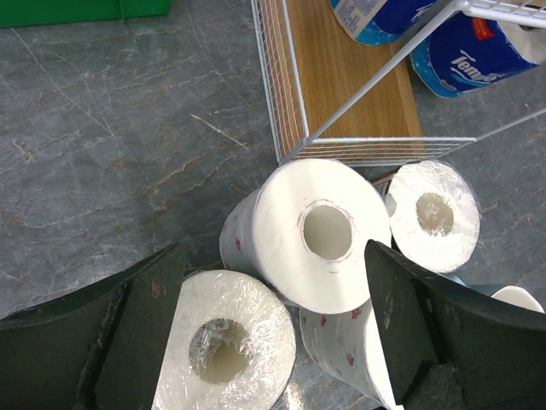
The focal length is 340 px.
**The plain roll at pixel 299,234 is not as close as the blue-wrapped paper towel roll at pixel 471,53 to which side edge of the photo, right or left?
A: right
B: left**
A

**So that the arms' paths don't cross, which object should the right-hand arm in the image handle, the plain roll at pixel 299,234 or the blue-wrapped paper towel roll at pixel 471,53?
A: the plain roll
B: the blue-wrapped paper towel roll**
B

